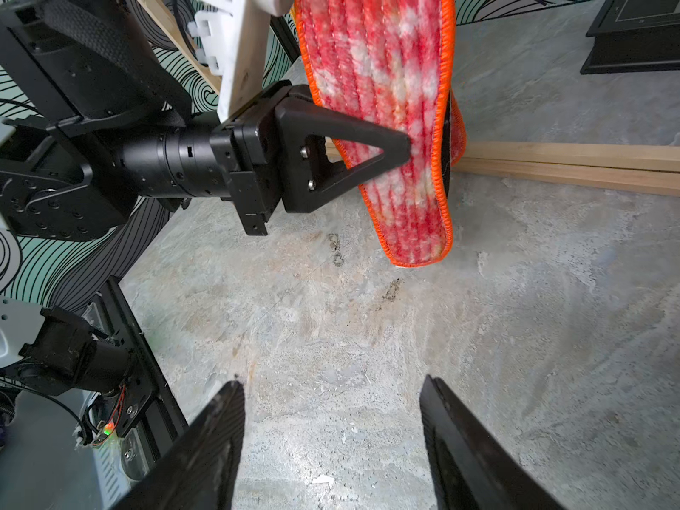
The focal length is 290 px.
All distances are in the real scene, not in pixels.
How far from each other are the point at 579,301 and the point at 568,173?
0.11 metres

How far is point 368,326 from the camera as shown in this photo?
309 millimetres

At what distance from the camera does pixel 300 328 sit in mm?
346

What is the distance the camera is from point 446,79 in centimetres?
14.8

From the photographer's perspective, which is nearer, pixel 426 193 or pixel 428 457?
pixel 428 457

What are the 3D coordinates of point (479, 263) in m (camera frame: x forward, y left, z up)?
(0.291, -0.137, -0.008)

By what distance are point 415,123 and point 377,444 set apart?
0.785 feet

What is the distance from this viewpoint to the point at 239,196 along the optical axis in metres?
0.18

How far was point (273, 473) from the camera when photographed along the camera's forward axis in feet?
0.91

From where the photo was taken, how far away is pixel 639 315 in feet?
0.72

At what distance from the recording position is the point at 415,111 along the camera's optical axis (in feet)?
0.53

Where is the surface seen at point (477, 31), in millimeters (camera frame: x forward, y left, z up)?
(481, -225, 344)

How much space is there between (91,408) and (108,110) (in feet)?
1.48

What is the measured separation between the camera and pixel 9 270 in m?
0.55

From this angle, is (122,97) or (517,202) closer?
(122,97)

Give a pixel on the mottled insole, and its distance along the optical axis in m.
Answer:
[388,66], 0.149 m

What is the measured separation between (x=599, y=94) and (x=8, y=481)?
0.98m

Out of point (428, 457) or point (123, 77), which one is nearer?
point (428, 457)
